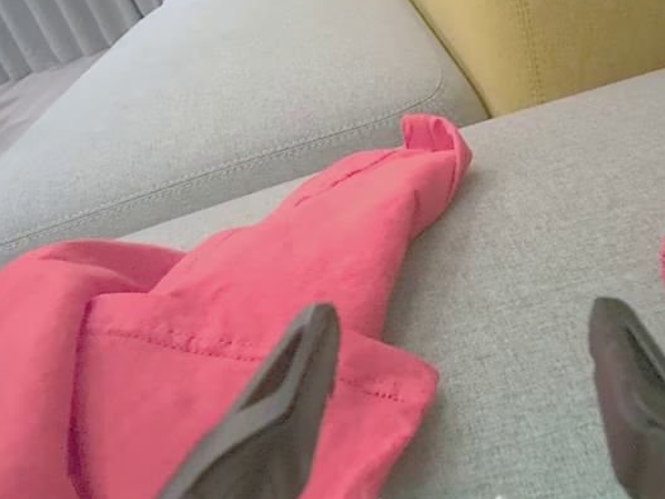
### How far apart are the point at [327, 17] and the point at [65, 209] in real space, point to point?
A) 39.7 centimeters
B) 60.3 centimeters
A)

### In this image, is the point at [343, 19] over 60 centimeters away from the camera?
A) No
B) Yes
B)

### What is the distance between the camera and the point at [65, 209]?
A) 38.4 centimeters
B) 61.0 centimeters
B)

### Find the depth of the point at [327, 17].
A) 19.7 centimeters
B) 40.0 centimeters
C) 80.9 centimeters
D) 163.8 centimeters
C)

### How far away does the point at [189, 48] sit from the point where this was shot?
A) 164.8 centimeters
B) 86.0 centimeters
B)

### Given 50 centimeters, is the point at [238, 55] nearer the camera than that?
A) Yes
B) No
B)

